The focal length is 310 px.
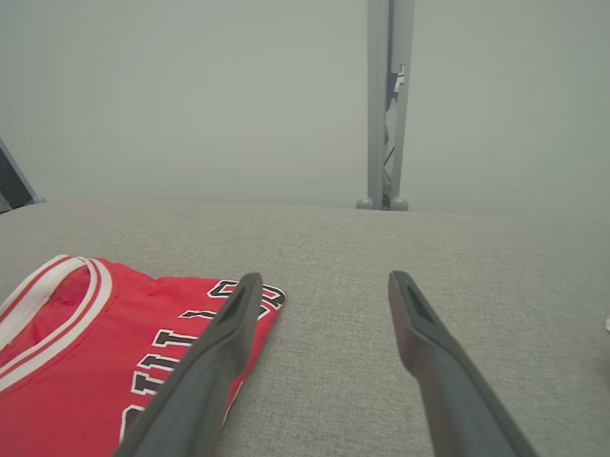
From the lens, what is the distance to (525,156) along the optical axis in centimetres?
59.3

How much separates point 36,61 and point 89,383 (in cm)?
84.5

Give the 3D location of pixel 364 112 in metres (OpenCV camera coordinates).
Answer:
(0.114, -0.229, 0.630)

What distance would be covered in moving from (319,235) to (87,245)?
30.5cm

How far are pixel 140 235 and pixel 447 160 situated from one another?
22.51 inches

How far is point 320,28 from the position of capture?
57.8 cm

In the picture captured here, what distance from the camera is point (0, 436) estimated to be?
177 mm

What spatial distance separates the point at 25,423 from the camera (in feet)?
0.593

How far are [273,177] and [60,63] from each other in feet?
1.721

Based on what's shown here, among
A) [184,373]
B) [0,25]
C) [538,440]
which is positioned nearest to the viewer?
[184,373]

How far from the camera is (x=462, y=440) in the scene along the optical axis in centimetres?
5.4

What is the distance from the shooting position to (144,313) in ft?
0.809

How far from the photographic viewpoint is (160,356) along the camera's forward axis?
20.5cm

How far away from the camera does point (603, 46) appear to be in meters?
0.482

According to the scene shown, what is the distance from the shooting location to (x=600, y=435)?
0.163 m

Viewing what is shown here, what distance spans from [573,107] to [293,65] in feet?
1.670

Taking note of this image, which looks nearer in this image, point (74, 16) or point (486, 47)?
point (486, 47)

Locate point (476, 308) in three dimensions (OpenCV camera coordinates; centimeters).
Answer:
(14.4, 6.7, 25.4)

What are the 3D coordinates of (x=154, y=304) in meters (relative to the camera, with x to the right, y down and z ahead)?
(-0.126, 0.063, 0.259)

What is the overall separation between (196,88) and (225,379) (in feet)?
2.359

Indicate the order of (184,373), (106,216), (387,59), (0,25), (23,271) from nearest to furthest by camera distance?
(184,373)
(23,271)
(106,216)
(387,59)
(0,25)

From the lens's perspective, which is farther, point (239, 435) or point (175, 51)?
point (175, 51)

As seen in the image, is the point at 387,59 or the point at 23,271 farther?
the point at 387,59
